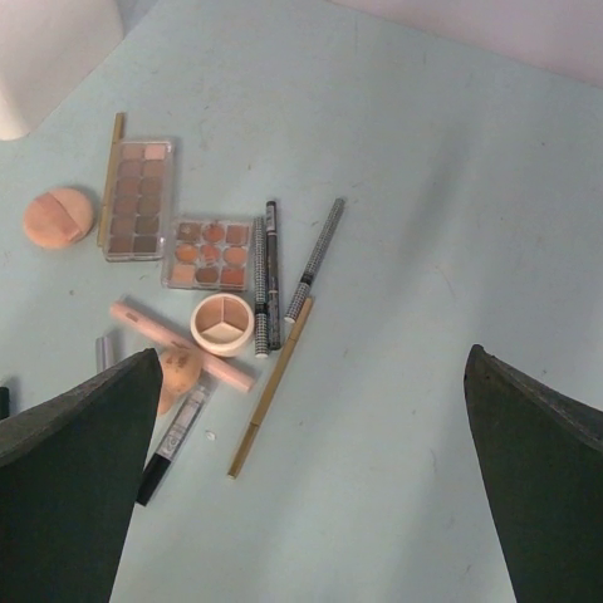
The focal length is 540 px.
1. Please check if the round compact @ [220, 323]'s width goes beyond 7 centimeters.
Nope.
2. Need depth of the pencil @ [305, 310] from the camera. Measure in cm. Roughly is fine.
44 centimeters.
